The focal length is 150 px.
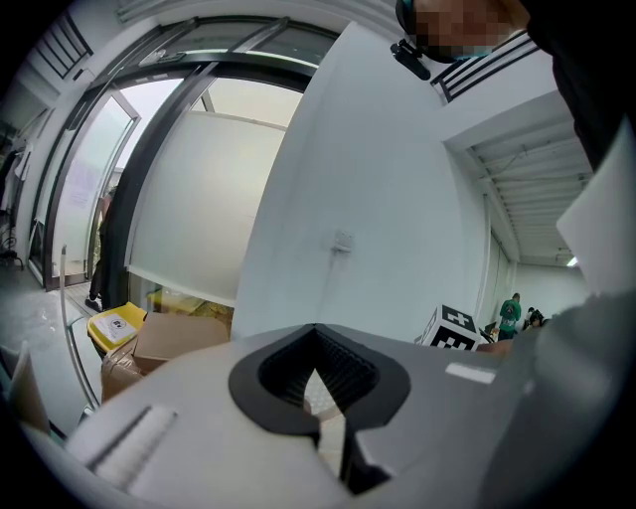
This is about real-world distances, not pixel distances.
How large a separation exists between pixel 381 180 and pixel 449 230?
0.75 m

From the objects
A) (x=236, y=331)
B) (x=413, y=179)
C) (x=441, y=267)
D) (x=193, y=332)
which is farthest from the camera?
(x=441, y=267)

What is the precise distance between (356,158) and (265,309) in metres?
0.80

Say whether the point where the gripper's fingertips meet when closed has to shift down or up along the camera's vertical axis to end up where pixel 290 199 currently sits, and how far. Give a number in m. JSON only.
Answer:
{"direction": "up", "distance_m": 0.268}

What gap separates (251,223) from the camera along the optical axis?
851 mm

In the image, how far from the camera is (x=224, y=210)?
2.642ft

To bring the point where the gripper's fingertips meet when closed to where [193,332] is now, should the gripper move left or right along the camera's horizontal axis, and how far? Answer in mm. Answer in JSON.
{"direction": "left", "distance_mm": 413}

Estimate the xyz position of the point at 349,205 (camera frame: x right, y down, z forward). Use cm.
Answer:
(15.0, -21.8, 65.1)

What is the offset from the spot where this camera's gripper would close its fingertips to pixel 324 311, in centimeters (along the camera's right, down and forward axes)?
(2.9, 20.3, 52.1)

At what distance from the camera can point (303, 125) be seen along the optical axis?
56.3cm

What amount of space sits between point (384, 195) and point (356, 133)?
0.36 metres

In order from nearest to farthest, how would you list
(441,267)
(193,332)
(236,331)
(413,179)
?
(193,332)
(236,331)
(413,179)
(441,267)

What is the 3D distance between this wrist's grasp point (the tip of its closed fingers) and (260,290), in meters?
0.49

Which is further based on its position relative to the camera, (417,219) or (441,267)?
(441,267)

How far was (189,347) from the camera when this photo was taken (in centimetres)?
32.2

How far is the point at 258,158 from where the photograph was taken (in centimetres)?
85.3

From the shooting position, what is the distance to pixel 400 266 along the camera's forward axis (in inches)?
29.76

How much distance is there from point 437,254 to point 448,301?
46.3 centimetres

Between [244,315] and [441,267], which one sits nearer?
[244,315]

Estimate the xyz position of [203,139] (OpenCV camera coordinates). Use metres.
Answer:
(-0.775, -0.783, 0.735)

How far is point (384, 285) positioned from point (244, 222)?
0.86 m

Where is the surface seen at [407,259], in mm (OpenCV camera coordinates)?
(521, 38, 772)

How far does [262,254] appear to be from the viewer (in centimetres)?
53.4

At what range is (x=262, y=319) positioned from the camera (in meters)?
0.55

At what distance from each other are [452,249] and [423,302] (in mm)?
526

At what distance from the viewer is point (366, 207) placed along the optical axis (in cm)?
67.8

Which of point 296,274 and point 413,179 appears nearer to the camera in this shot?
point 296,274
